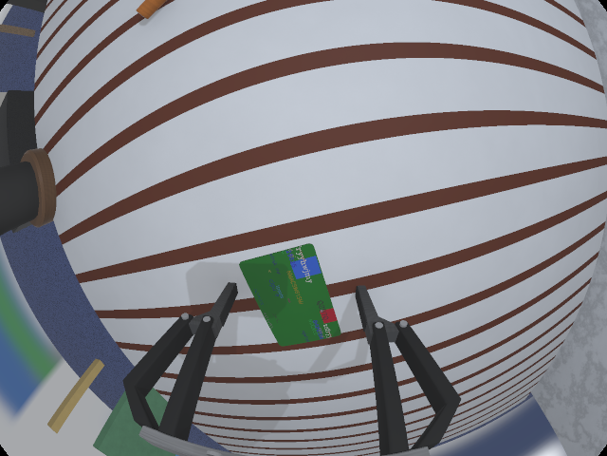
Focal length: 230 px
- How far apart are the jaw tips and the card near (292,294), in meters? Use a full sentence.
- The card near (292,294) is located 0.004 m from the end effector's fingertips.
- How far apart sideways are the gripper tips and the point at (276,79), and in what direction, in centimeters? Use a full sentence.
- Laterally, the point at (276,79) lies away from the gripper tips by 1.1 cm to the left.
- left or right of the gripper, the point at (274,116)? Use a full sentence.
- To reach the point at (274,116), the hand has to go left.
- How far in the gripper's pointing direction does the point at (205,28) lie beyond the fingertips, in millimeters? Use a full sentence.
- The remaining forward travel before the fingers are even with the point at (205,28) is 8 mm.
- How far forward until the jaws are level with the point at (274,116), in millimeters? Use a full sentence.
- The remaining forward travel before the fingers are even with the point at (274,116) is 5 mm.
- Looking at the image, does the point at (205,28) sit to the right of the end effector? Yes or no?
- no
